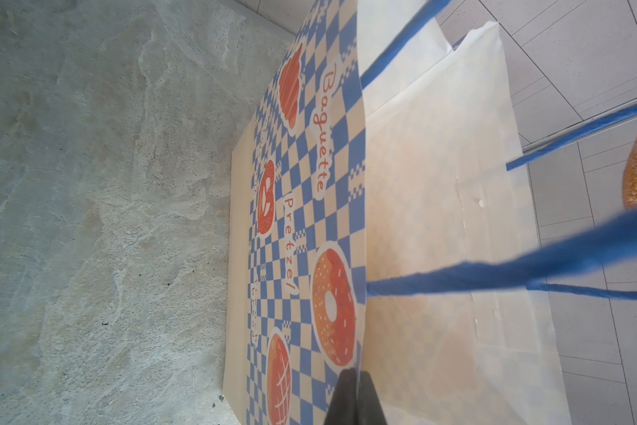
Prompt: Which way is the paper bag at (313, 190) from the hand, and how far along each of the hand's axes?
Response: left 0.019 m; up 0.047 m; forward 0.059 m

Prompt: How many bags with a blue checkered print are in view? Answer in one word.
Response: One

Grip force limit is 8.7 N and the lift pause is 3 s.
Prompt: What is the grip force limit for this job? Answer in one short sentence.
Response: The grip force limit is 8.7 N.

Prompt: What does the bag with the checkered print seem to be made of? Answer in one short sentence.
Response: It seems to be made of paper.

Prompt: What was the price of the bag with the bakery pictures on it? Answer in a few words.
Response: Can't tell from the photo.

